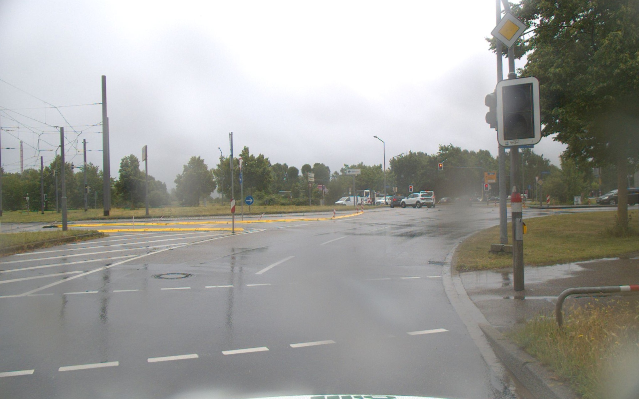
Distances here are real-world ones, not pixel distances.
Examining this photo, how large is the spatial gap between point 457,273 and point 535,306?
3.33 meters

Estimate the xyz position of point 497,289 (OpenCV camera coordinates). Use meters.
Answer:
(2.77, 1.42, 8.63)

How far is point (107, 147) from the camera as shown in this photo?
3431 centimetres

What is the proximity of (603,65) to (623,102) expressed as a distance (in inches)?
53.0

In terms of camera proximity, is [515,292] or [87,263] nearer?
[515,292]

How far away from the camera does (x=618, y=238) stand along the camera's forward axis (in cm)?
1653

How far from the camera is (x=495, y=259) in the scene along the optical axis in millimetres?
11686

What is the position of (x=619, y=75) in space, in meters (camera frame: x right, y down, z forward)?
(7.93, -3.10, 14.46)

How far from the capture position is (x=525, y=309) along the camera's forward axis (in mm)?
7147

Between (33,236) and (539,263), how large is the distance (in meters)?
14.0

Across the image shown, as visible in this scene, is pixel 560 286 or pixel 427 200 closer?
pixel 560 286

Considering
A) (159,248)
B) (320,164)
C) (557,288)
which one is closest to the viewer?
(557,288)

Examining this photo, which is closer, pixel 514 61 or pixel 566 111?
pixel 514 61

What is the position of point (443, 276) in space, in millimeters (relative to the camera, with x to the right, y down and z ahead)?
(2287, 1467, 10365)

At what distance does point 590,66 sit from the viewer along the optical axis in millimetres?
15854

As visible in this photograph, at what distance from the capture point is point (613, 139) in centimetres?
1903

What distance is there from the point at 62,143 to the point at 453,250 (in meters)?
13.5

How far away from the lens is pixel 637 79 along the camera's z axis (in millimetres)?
14070

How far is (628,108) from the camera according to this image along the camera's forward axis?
16.0 metres

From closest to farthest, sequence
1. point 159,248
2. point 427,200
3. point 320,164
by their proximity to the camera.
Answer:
point 159,248 < point 320,164 < point 427,200

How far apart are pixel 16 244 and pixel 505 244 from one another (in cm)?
1304

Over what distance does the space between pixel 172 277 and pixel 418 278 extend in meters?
4.59

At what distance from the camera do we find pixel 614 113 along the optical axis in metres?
16.2
